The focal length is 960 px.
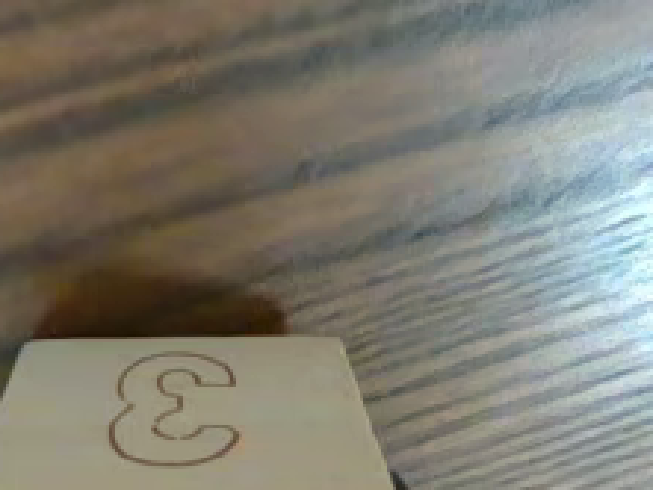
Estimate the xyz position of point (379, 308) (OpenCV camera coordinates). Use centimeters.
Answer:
(0.5, 0.6, 9.9)

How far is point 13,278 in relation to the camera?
8.7cm

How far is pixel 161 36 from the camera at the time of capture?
84 mm

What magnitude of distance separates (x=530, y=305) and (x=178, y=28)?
4.6cm

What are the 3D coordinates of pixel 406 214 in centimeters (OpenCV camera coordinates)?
(0.7, -0.3, 9.6)

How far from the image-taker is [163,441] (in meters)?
0.07

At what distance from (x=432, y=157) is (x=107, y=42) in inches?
1.30

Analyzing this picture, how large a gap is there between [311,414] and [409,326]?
0.02 metres

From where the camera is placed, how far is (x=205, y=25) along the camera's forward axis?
0.09 meters

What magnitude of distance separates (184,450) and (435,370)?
0.119ft

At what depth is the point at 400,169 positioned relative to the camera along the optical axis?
0.311 feet

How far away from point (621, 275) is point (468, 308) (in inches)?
0.65

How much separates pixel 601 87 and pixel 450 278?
0.02m

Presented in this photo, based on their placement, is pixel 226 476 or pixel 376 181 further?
pixel 376 181

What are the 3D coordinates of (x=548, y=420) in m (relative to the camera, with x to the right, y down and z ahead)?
(0.023, 0.019, 0.108)

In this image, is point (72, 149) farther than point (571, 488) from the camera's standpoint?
No

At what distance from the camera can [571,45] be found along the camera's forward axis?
9.6 cm

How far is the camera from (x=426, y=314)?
0.329ft

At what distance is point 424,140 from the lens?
0.09 metres

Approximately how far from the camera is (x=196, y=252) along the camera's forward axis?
91 millimetres

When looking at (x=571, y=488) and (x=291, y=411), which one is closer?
(x=291, y=411)
